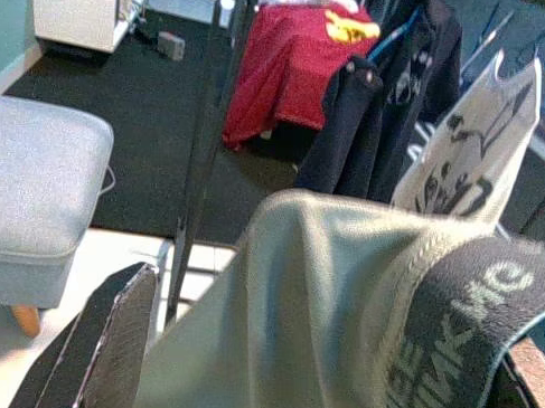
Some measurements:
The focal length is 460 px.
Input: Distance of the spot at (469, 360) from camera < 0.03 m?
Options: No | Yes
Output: No
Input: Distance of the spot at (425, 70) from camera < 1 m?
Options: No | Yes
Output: Yes
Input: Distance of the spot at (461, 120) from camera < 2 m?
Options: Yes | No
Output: Yes
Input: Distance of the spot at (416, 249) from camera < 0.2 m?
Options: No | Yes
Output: Yes
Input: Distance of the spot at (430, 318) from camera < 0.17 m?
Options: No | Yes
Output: Yes
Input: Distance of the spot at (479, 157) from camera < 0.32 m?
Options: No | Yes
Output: No
